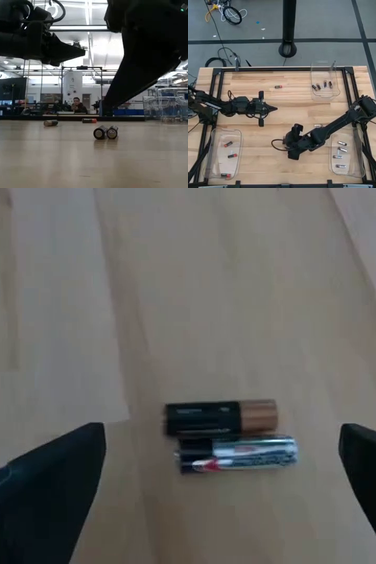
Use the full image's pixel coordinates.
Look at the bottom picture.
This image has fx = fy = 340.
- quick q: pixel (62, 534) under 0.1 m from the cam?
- yes
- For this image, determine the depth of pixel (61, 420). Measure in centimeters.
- about 15.1 cm
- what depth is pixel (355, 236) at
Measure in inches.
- about 7.6 in
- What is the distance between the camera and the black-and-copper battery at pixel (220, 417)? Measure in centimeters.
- about 14.2 cm
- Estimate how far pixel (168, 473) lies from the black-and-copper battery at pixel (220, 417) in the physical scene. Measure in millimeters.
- about 33 mm
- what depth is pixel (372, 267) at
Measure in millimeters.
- about 186 mm
